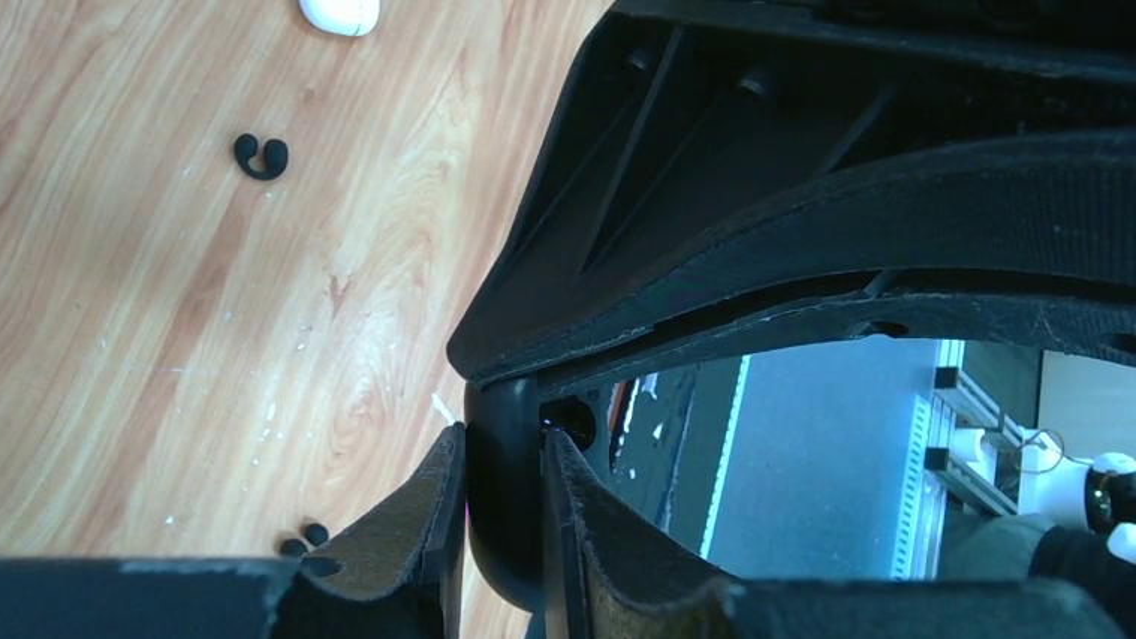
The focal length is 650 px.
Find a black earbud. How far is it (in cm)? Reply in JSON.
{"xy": [247, 142], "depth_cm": 33.3}
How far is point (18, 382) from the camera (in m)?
0.279
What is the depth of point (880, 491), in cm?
72.8
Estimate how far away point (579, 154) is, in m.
0.134
